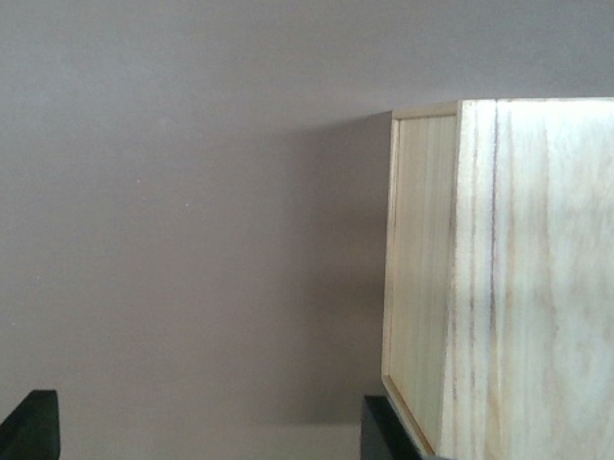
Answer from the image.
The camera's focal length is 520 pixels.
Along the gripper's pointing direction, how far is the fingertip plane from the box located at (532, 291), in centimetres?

approximately 27.1 centimetres

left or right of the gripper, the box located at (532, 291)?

right

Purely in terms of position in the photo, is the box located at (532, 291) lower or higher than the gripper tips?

higher

